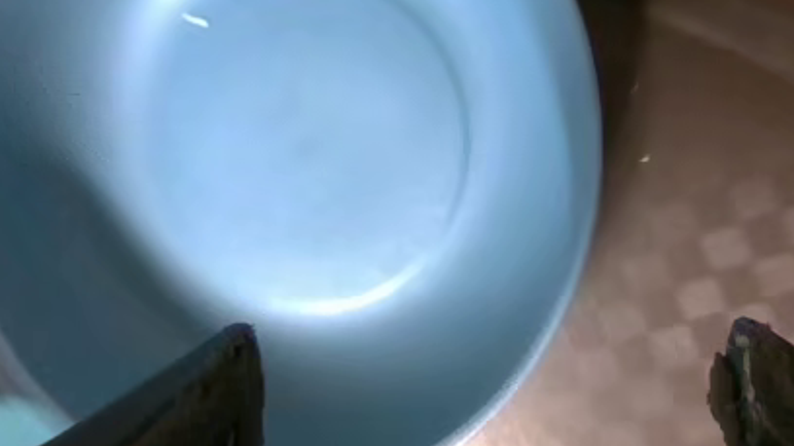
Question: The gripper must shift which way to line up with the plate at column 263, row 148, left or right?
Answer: left

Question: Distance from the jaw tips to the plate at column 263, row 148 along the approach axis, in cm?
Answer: 12.9

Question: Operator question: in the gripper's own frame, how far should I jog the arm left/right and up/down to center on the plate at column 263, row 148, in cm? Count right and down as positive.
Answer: -7.7, 2.2

